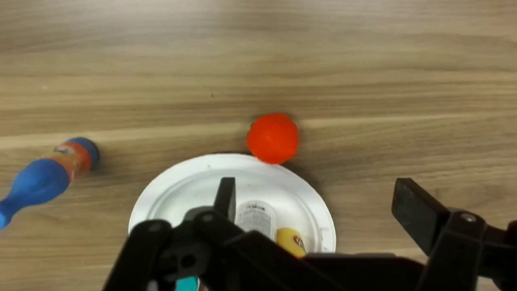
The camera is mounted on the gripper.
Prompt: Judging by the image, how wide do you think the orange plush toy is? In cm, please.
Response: Around 4.5cm.

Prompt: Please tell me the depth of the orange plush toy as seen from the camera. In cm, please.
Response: Around 24.4cm.

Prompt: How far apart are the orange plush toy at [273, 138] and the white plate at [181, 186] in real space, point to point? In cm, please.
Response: Around 11.8cm.

